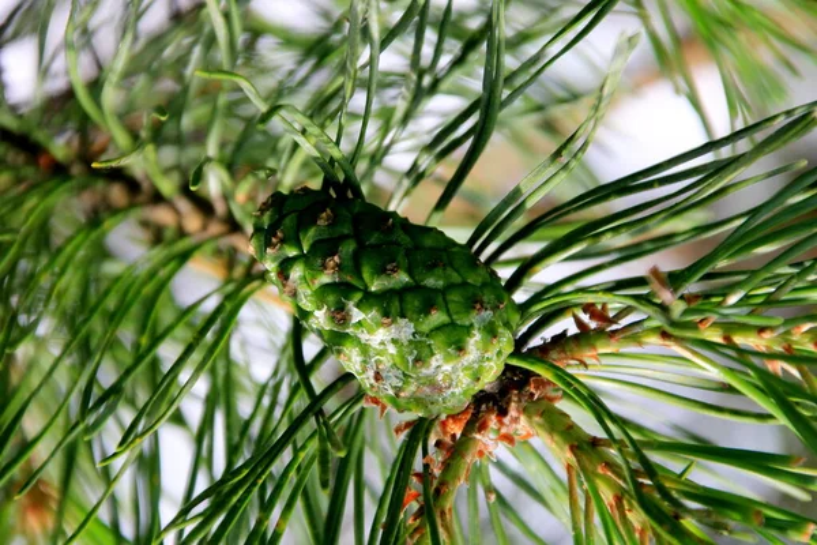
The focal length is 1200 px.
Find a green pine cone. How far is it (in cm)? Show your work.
Location: (390, 297)
Edges: (262, 207), (496, 376)
Apparent span = √((496 - 262)² + (376 - 207)²) = 289 px
Actual span ≈ 3.9 cm
Depth = focal length × actual span / apparent span = 1200 × 3.9 / 289 = 16.2 cm
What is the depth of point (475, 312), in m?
0.160
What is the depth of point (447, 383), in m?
0.161
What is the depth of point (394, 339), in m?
0.159
